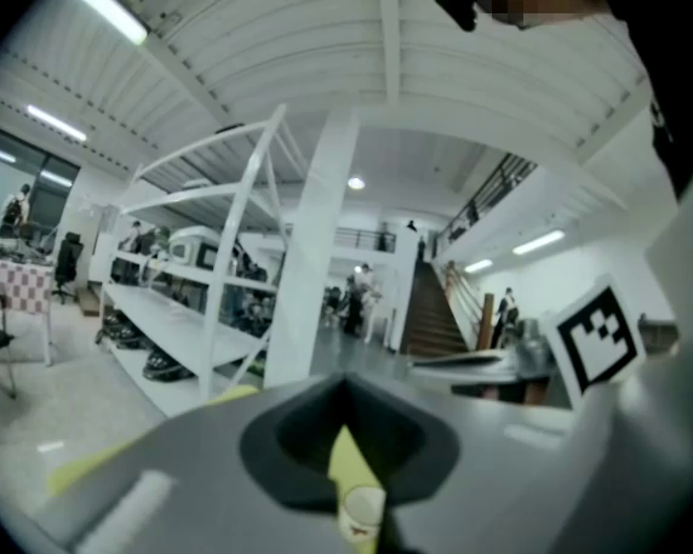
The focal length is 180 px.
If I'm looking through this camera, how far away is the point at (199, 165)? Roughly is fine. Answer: 43in or so.
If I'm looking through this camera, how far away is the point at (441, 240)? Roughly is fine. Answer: 249in or so.
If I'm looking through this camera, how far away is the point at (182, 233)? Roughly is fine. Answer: 32in or so.
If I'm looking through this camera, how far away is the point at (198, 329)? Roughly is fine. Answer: 40in or so.
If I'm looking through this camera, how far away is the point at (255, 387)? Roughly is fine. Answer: 42in or so.
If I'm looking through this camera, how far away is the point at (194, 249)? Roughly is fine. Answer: 31in or so.
